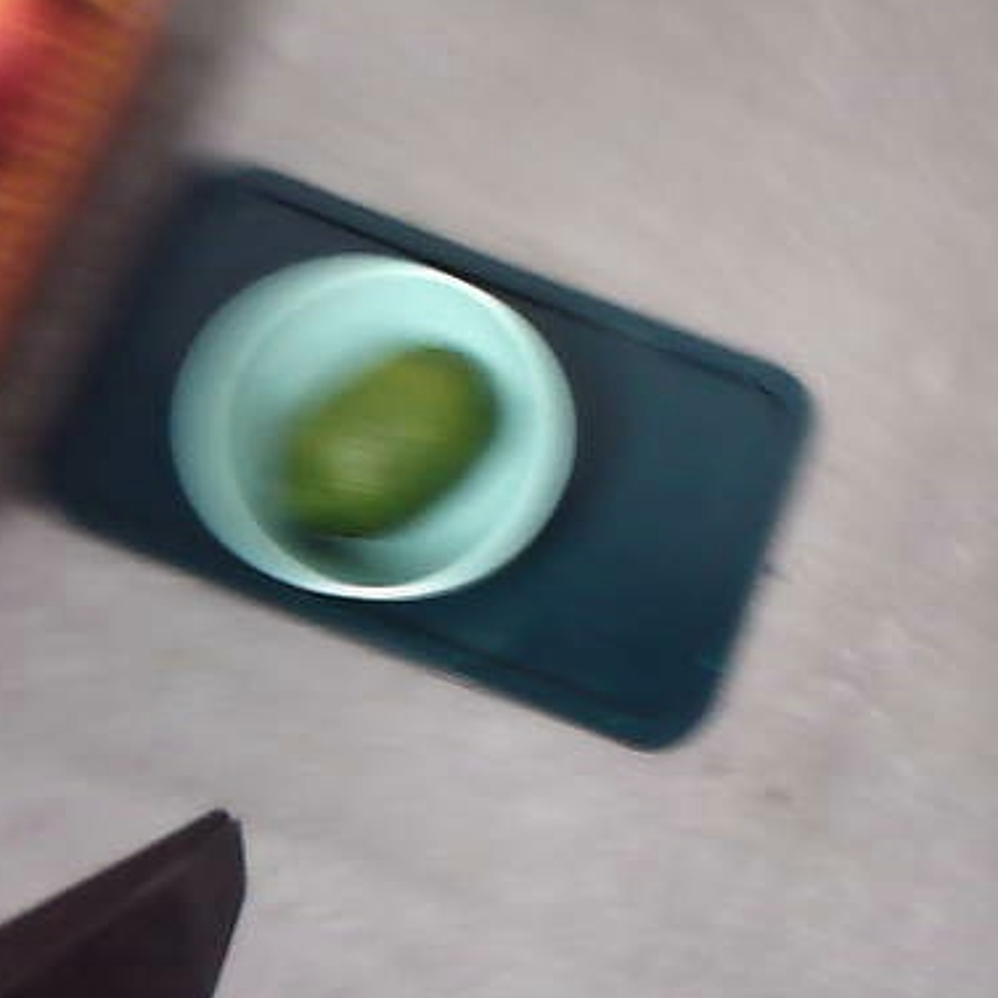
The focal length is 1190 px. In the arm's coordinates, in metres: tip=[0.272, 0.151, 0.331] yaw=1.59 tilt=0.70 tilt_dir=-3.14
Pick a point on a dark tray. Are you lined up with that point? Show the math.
Dark tray: pixel (602, 628)
Spot straight below the gripper: (659, 933)
Gap right in the picture ≈ -0.024 m
Gap up in the picture ≈ 0.108 m
Picture right, in the arm's axes = (cos(yaw), sin(yaw)) = (cos(1.59), sin(1.59)) = (-0.019, 1.000)
Picture up, in the arm's axes = (-sin(yaw), cos(yaw)) = (-1.000, -0.019)
Move = gap right × picture right + gap up × picture up = -0.024 × (-0.019, 1.000) + 0.108 × (-1.000, -0.019) = (-0.108, -0.026) m
Target = tip + move = (0.272, 0.151) + (-0.108, -0.026) = (0.164, 0.125) m
Distance to move = √((-0.108)² + (-0.026)²) = 0.111 m
Lined up (within 0.02 m)? 0.111 ≥ 0.02, so no
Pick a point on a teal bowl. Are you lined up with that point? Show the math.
Teal bowl: pixel (308, 326)
Spot straight below the gripper: (659, 933)
Gap right in the picture ≈ -0.127 m
Gap up in the picture ≈ 0.198 m
Picture right, in the arm's axes = (cos(yaw), sin(yaw)) = (cos(1.59), sin(1.59)) = (-0.019, 1.000)
Picture up, in the arm's axes = (-sin(yaw), cos(yaw)) = (-1.000, -0.019)
Move = gap right × picture right + gap up × picture up = -0.127 × (-0.019, 1.000) + 0.198 × (-1.000, -0.019) = (-0.196, -0.131) m
Target = tip + move = (0.272, 0.151) + (-0.196, -0.131) = (0.076, 0.020) m
Distance to move = √((-0.196)² + (-0.131)²) = 0.236 m
Lined up (within 0.02 m)? 0.236 ≥ 0.02, so no
